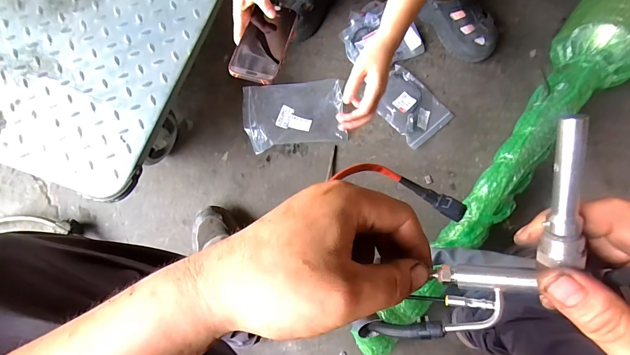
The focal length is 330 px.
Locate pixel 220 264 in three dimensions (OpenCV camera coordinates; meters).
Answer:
(-0.049, 0.045, 0.171)

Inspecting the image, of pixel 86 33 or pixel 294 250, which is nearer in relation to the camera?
pixel 294 250

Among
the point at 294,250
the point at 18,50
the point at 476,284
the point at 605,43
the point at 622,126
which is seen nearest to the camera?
the point at 294,250

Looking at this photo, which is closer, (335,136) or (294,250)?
(294,250)

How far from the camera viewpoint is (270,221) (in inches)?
7.32

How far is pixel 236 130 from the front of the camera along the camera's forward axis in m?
0.776

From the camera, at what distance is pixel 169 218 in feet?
2.370

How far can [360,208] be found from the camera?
0.195 m

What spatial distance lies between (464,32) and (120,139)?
0.767m

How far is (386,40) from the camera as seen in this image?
1.666ft

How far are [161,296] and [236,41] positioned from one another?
0.499 metres

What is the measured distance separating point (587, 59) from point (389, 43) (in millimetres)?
499

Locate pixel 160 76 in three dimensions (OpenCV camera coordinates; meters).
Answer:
(-0.280, -0.183, 0.600)

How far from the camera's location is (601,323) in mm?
161

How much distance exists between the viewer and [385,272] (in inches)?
7.33

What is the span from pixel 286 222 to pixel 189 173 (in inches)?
24.58

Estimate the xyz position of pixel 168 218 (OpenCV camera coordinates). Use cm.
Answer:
(-32.0, 9.0, 72.3)

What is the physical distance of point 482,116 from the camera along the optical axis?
78.5 centimetres

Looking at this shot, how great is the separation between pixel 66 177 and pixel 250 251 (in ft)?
1.757

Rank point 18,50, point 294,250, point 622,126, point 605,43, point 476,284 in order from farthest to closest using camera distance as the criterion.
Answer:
point 622,126 > point 605,43 > point 18,50 > point 476,284 > point 294,250

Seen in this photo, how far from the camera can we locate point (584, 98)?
0.669 meters

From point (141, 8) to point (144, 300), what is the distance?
2.175 feet

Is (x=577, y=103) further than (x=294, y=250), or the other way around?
(x=577, y=103)
